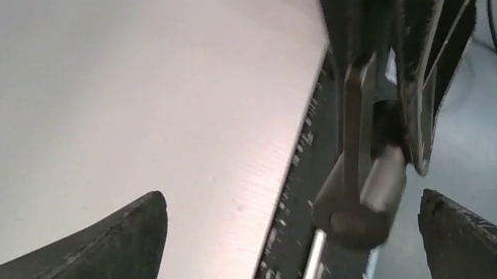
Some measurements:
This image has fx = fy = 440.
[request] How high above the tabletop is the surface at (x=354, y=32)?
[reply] Its height is 29.5 cm.
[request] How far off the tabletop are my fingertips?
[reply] The tips are 28.1 cm up.
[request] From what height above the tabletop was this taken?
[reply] It's 41.6 cm up.
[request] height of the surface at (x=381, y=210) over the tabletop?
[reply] It's 29.3 cm up.
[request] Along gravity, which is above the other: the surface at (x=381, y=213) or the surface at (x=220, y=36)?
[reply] It's the surface at (x=381, y=213).
